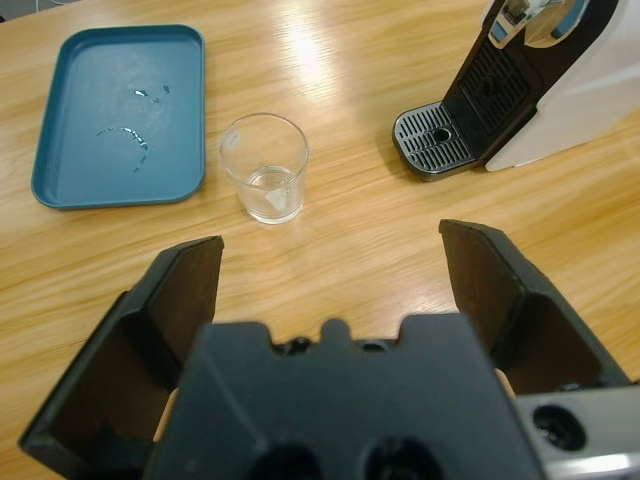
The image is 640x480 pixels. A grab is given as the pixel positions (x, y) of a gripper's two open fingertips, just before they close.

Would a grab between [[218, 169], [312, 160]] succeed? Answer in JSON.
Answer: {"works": true}

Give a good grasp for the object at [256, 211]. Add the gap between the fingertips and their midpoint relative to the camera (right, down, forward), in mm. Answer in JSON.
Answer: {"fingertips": [[214, 165], [314, 152]], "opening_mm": 90, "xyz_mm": [-56, -91, 269]}

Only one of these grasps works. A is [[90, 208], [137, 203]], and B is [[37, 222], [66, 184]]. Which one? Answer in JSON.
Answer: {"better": "B", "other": "too_narrow"}

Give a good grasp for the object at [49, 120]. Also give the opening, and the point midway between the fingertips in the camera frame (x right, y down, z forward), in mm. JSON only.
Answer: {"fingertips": [[41, 115], [67, 113]], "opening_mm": 29, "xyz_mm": [-302, -160, 320]}

